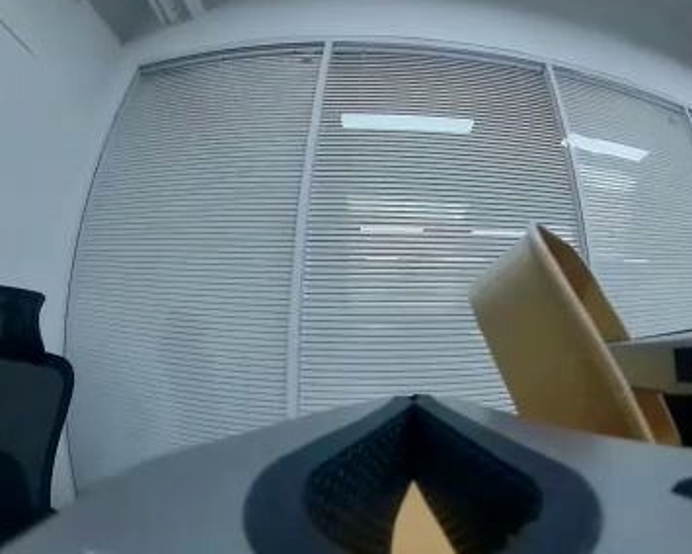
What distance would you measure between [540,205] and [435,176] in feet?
1.358

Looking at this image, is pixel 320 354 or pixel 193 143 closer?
pixel 320 354

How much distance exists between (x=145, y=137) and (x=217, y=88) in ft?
1.240

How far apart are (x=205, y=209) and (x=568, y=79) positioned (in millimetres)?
1712

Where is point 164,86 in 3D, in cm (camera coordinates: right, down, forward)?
(-89.4, -86.5, 117.1)

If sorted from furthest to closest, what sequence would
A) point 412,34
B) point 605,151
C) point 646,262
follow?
1. point 412,34
2. point 605,151
3. point 646,262

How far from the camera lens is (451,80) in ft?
3.355

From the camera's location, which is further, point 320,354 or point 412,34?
point 412,34

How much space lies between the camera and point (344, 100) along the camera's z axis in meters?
1.053

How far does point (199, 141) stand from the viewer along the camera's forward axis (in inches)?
43.05

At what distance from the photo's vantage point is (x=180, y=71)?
3.866 feet

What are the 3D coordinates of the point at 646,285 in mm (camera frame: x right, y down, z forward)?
(1173, 57, 797)

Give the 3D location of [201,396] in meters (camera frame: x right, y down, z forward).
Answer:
(-0.492, 0.401, 0.947)

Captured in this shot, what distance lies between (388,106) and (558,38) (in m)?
1.112

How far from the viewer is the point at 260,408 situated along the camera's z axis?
36.30 inches

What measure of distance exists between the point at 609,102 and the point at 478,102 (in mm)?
756

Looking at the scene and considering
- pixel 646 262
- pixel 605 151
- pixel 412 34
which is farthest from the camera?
pixel 412 34

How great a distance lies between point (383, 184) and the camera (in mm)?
983

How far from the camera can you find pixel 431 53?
105.4 cm

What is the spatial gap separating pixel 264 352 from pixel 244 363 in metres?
0.078

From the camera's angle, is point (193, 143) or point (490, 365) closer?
point (490, 365)

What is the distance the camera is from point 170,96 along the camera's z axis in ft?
3.790

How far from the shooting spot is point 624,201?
0.858 m
